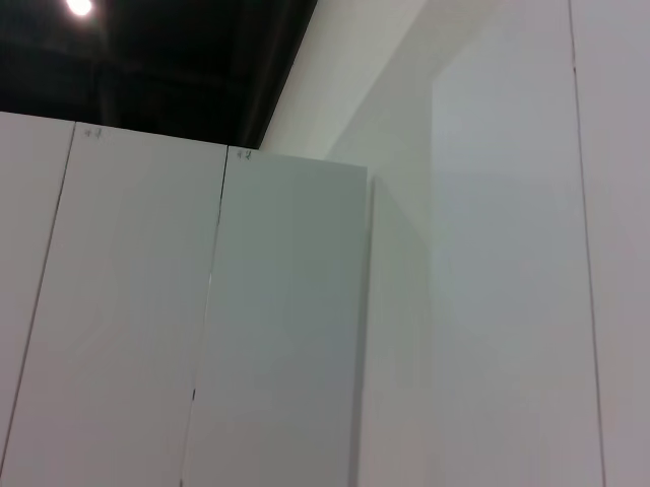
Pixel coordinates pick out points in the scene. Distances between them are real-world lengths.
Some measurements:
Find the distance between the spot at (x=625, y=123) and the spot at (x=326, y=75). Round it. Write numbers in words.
Five feet
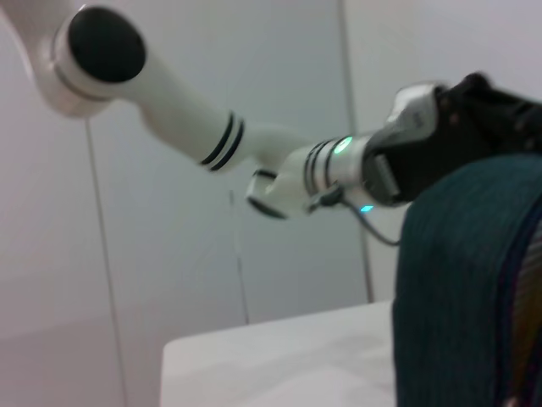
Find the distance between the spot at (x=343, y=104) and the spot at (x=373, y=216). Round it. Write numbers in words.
One foot
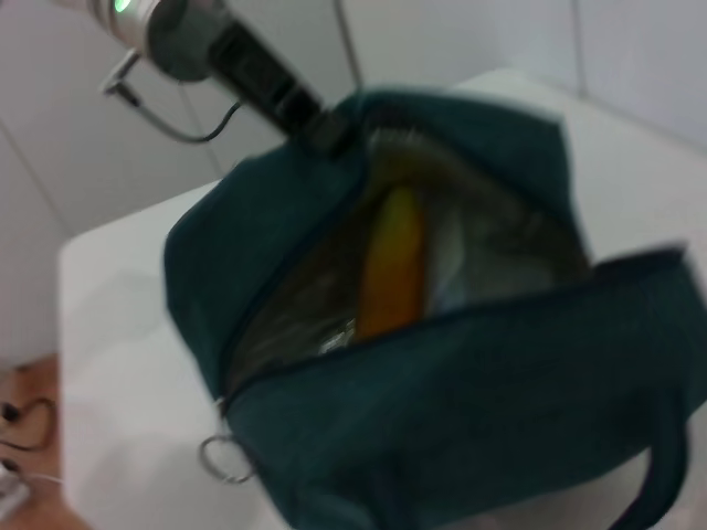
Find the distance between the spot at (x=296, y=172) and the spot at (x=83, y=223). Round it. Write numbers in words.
Four feet
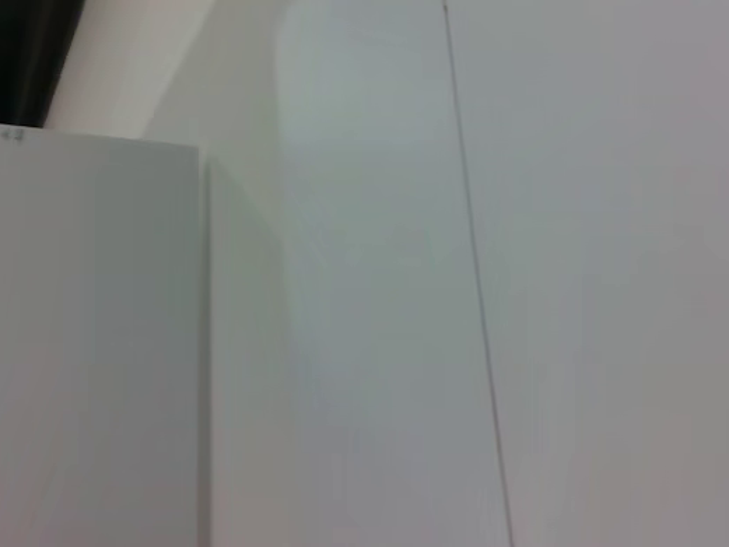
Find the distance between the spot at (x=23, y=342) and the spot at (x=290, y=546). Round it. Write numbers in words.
Two feet
